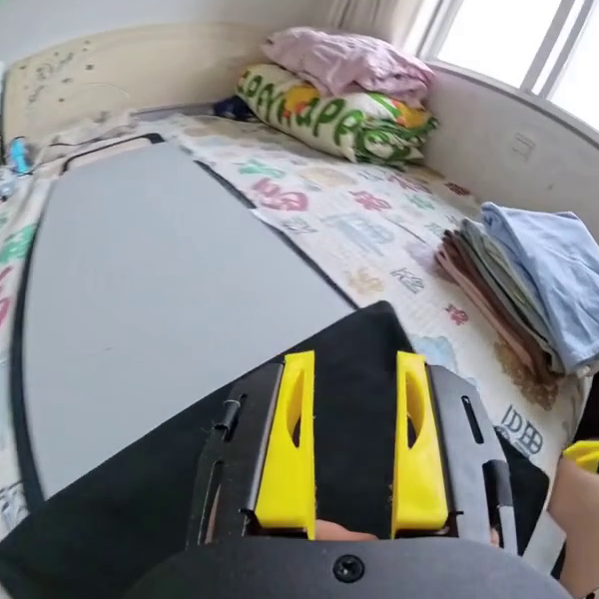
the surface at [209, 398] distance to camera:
13.8 inches
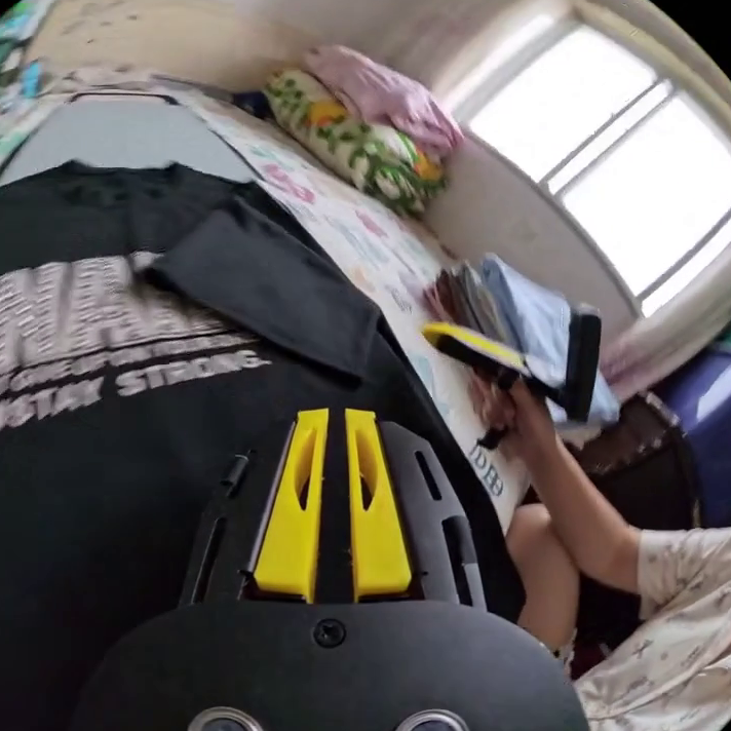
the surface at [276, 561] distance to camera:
2.2 inches
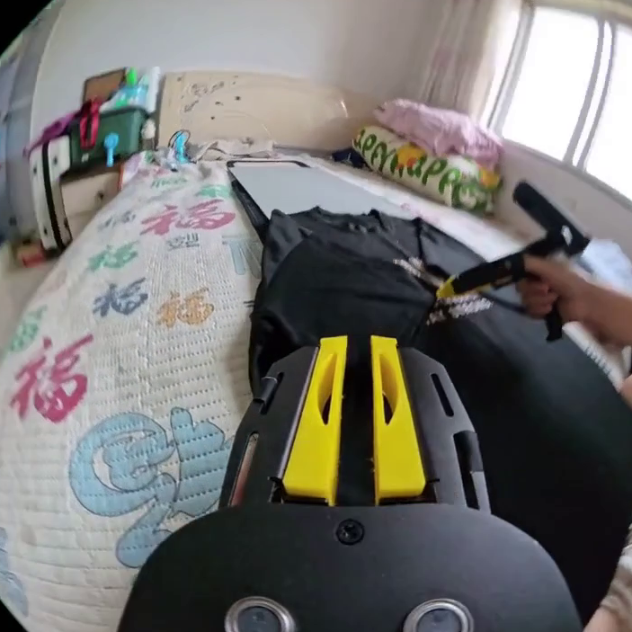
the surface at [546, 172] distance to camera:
45.7 inches
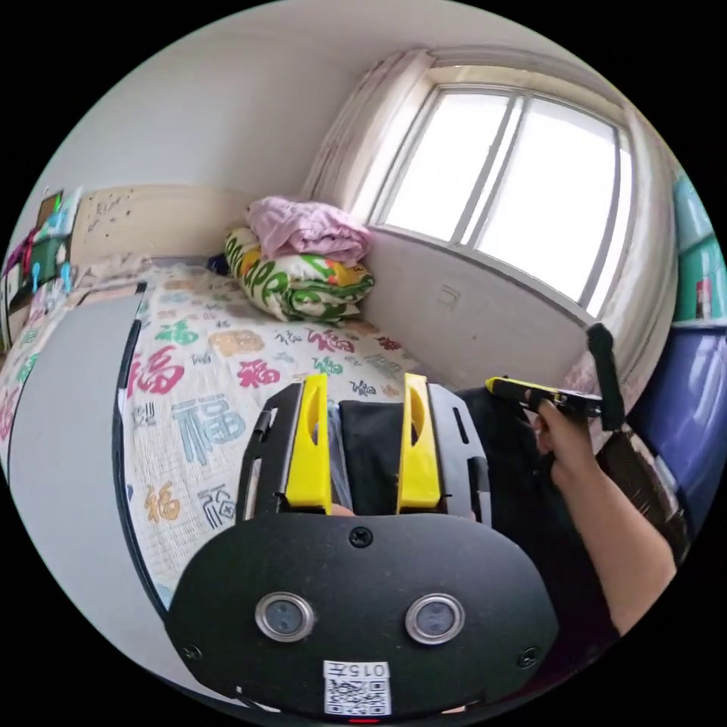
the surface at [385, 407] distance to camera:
15.5 inches
